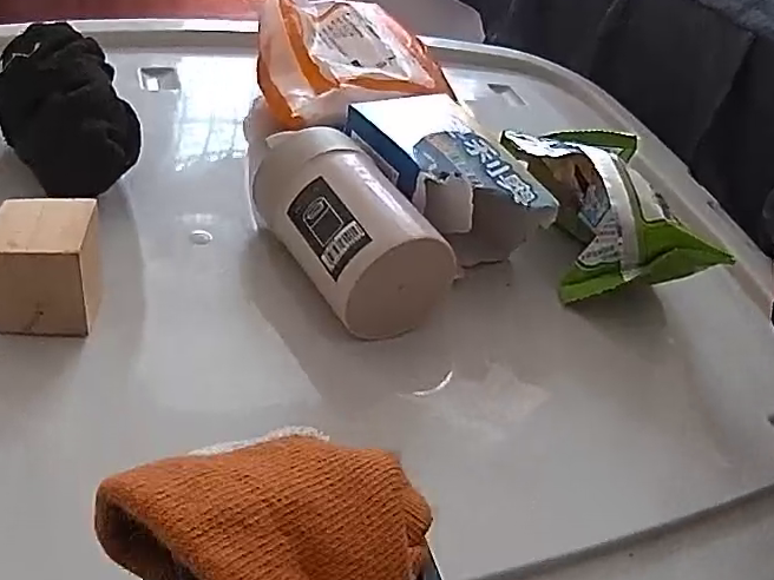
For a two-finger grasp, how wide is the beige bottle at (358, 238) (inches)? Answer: 1.7 in
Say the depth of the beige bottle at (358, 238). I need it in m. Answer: 0.235 m
